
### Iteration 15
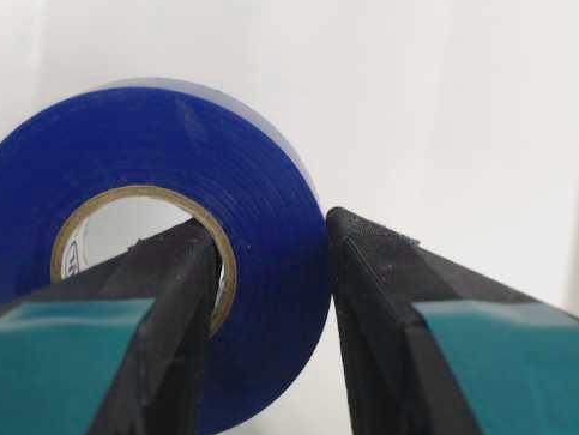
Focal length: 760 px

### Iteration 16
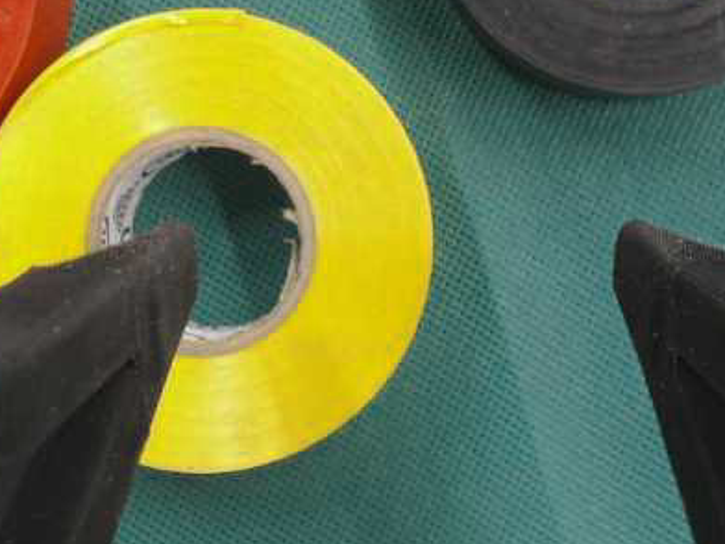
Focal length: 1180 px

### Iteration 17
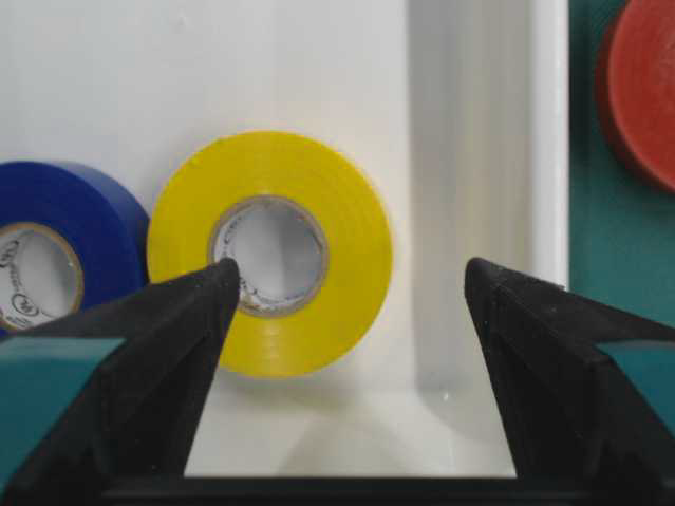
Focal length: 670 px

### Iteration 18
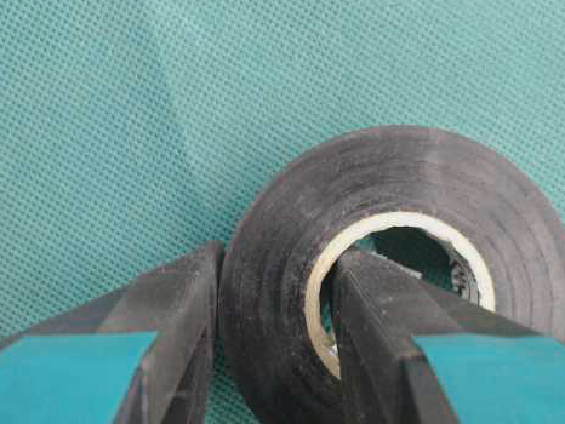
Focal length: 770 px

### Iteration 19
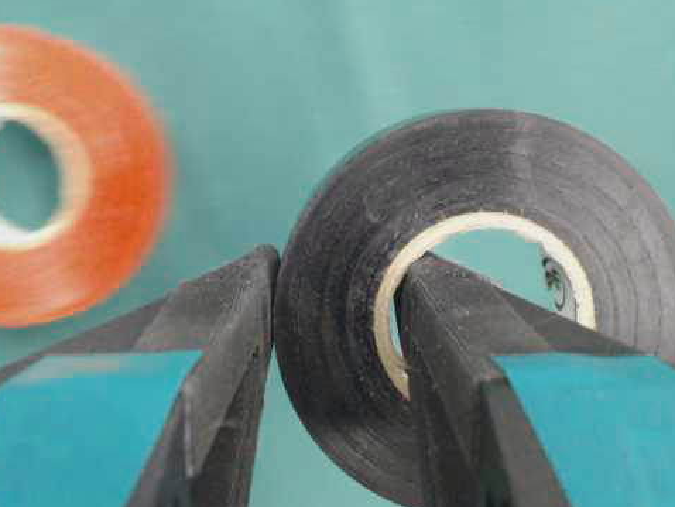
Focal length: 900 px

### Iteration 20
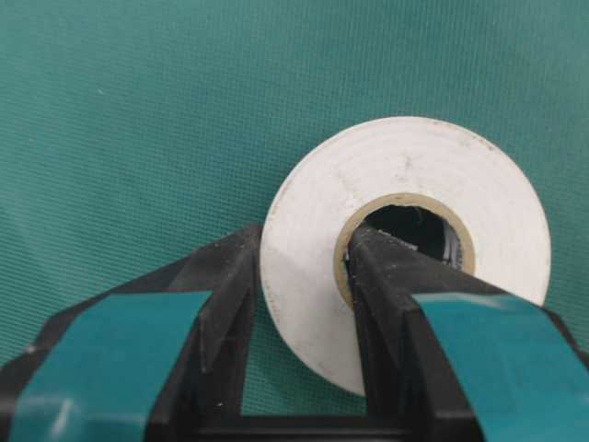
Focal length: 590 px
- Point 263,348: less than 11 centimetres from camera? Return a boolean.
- false
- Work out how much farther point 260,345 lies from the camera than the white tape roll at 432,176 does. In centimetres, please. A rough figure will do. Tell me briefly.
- Something like 3 centimetres.
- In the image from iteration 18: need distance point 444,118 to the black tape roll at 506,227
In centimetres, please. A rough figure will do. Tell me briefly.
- Roughly 3 centimetres in a straight line.
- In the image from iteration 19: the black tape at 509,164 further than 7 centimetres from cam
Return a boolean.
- true
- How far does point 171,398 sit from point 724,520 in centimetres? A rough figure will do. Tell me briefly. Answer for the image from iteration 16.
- Around 9 centimetres, point to point.
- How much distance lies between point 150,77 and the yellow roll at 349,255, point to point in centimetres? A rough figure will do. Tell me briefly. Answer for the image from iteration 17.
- Straight line: 9 centimetres.
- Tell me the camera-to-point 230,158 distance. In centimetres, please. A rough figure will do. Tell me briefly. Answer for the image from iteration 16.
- Depth: 21 centimetres.
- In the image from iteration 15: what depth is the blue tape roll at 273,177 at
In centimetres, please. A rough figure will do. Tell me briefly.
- The depth is 14 centimetres.
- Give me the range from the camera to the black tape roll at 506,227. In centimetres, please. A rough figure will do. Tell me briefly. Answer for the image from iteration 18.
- 16 centimetres from the camera.
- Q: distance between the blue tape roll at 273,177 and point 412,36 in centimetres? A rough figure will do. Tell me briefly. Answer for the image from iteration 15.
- 9 centimetres
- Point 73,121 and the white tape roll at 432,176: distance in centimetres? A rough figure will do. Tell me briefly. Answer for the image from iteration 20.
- roughly 11 centimetres
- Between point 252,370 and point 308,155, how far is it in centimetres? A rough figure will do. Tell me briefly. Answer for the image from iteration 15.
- My estimate is 8 centimetres.
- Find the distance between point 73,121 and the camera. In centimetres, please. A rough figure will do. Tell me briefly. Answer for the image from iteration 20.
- Maybe 18 centimetres.
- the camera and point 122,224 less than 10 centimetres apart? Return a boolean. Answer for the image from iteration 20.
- false
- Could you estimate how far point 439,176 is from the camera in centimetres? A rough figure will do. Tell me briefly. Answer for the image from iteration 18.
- Roughly 16 centimetres from the viewpoint.
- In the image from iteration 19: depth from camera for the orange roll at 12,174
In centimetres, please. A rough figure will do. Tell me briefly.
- Its depth is about 24 centimetres.
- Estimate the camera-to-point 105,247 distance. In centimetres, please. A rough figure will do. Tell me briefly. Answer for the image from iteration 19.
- The depth is 22 centimetres.
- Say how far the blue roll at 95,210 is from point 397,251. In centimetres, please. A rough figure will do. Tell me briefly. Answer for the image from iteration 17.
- About 10 centimetres.
